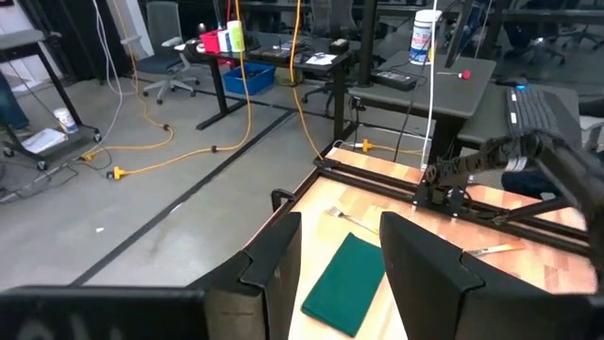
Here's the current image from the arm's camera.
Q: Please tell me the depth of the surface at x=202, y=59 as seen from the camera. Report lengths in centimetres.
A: 268.5 cm
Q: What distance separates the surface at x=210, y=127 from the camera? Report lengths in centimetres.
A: 320.1 cm
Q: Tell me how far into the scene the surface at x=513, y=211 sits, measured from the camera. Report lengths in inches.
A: 29.5 in
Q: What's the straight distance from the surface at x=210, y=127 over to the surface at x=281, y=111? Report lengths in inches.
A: 31.0 in
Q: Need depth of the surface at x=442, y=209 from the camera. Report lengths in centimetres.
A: 83.4 cm
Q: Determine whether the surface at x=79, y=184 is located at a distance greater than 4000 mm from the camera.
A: no
